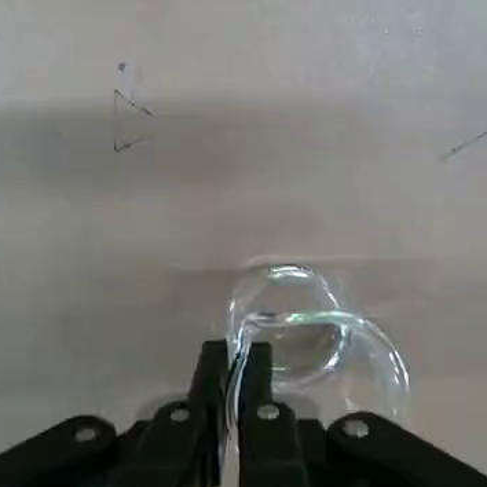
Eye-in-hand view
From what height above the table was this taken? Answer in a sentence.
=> It's 0.189 m up.
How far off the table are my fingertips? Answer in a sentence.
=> The drop is 0.046 m.
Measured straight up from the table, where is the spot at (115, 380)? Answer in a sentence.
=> It's 0.000 m up.
